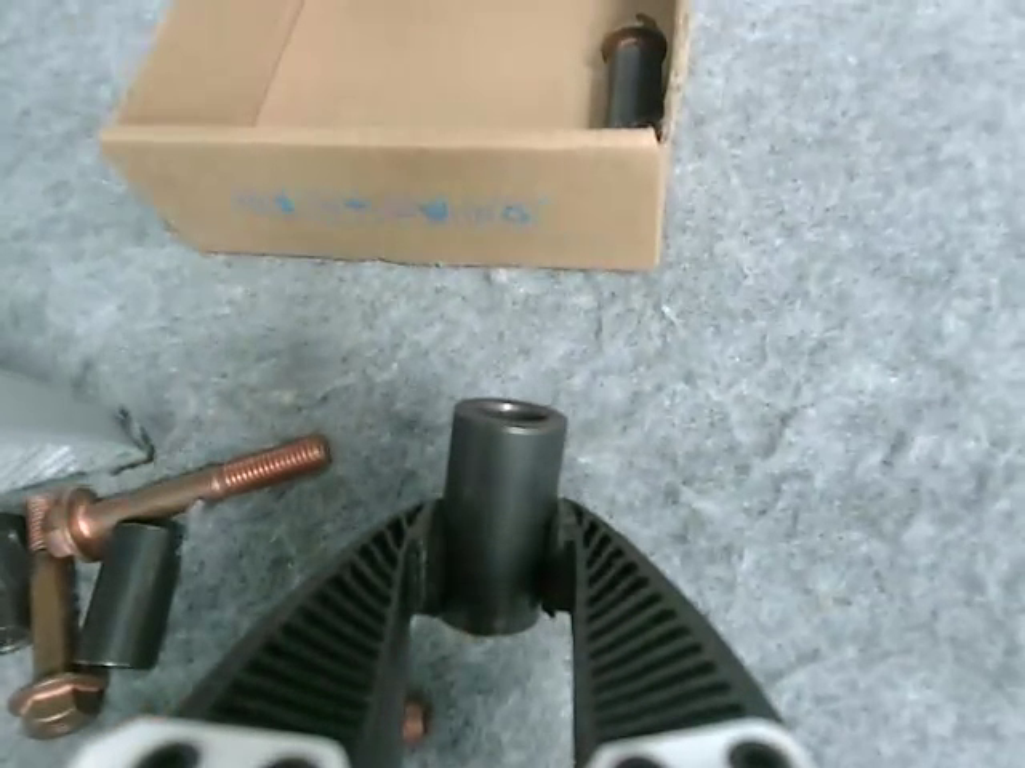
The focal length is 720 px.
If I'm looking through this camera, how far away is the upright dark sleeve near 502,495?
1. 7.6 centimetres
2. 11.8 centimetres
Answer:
2.
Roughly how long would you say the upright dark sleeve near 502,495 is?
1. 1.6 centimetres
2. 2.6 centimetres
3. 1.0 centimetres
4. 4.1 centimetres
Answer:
4.
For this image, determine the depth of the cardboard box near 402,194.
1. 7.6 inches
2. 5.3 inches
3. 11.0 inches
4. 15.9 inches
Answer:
1.
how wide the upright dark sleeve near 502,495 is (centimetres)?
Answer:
1.9 centimetres
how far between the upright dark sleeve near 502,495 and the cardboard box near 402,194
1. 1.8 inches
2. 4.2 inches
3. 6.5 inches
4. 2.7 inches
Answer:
2.
